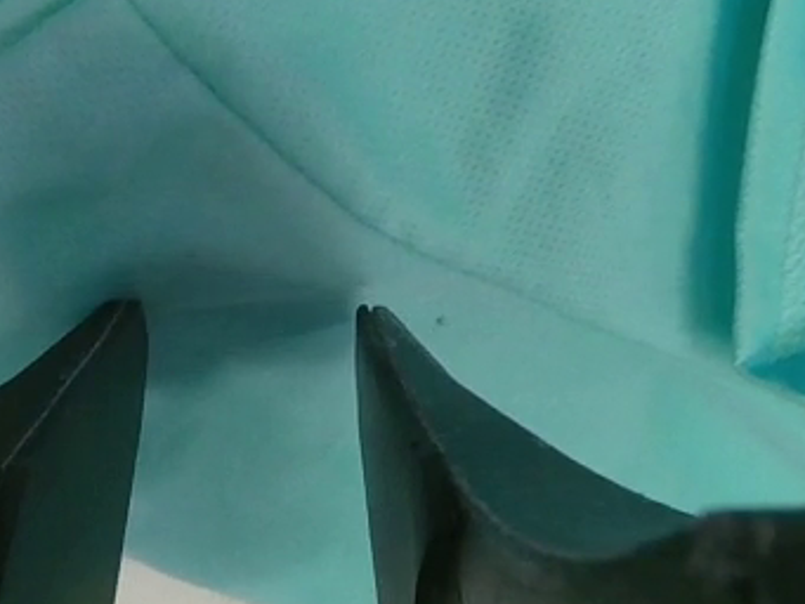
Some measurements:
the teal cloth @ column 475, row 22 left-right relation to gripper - right
